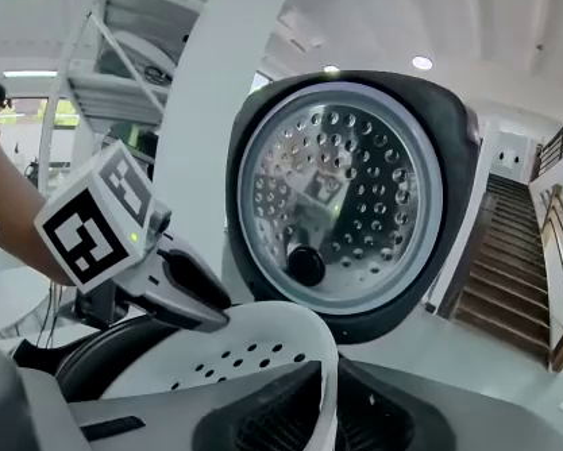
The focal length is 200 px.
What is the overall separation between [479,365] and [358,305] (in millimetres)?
1837

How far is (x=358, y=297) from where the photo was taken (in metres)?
0.178

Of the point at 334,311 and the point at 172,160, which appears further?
the point at 172,160

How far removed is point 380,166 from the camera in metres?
0.156

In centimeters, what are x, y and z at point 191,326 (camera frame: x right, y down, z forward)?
(-9.1, 9.2, 17.9)

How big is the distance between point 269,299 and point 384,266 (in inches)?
5.82

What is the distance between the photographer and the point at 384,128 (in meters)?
0.147

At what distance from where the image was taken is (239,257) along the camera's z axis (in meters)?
0.274

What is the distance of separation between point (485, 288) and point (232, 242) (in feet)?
8.868

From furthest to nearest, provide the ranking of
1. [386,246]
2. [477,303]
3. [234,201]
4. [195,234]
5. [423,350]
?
[477,303]
[423,350]
[195,234]
[234,201]
[386,246]

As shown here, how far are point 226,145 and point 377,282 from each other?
2.527 ft

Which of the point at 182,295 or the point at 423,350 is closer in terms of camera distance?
the point at 182,295

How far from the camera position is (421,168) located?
0.129 meters

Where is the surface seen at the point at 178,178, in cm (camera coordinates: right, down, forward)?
(-35.5, -16.5, 70.4)

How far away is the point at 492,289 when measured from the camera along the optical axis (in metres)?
1.445

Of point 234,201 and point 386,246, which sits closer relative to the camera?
point 386,246

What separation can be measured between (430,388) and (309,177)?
194 mm

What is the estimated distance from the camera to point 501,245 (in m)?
1.875

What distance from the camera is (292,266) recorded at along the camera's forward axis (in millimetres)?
233

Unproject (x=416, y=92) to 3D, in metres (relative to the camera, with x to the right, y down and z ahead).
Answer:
(0.091, -0.103, 0.119)

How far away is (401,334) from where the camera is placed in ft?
4.249

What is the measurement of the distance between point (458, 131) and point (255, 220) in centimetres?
22.6

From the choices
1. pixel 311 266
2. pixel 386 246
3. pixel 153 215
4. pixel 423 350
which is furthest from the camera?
pixel 423 350
